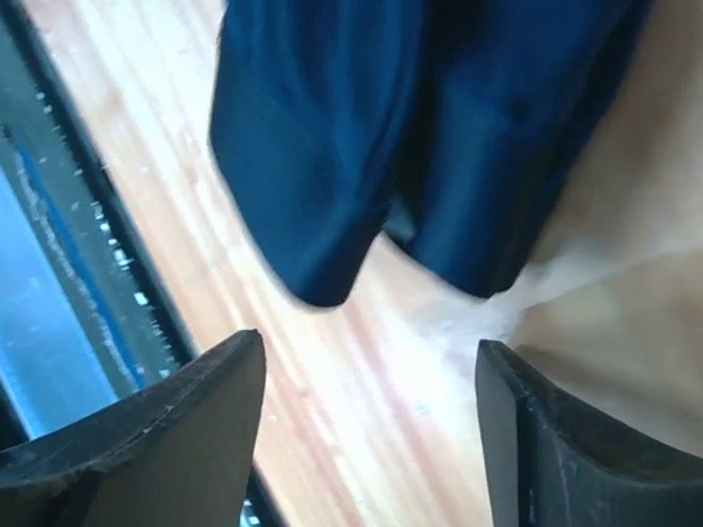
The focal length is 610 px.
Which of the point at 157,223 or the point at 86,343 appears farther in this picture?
the point at 86,343

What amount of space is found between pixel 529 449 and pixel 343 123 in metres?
0.062

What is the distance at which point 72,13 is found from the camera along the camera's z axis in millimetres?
269

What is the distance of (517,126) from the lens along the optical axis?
0.093 m

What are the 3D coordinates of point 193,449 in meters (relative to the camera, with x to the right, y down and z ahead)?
(-0.025, 0.030, 0.099)

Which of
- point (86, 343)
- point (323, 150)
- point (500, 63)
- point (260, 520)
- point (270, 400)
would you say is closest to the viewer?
point (500, 63)

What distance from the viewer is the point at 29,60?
336 mm

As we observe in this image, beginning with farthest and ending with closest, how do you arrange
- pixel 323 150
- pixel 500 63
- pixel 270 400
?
pixel 270 400 > pixel 323 150 > pixel 500 63

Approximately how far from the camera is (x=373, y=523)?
0.228 m

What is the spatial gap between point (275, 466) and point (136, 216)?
0.431 ft

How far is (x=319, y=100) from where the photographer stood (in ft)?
0.371

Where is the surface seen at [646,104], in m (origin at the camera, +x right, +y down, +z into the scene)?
(0.053, -0.028, 0.106)

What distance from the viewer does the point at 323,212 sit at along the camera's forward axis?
0.388ft

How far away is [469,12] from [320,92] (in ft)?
0.102

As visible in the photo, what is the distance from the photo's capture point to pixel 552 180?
0.107 metres

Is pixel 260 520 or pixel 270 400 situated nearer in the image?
pixel 270 400

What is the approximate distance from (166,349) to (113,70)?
0.466 ft

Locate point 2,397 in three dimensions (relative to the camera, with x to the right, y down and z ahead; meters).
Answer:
(-0.469, 0.182, 0.851)

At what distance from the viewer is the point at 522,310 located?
0.142m

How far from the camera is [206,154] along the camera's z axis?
22.6 centimetres

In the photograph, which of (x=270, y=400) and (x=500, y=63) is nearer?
(x=500, y=63)

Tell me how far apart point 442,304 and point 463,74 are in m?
0.078

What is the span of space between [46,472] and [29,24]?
31.1cm
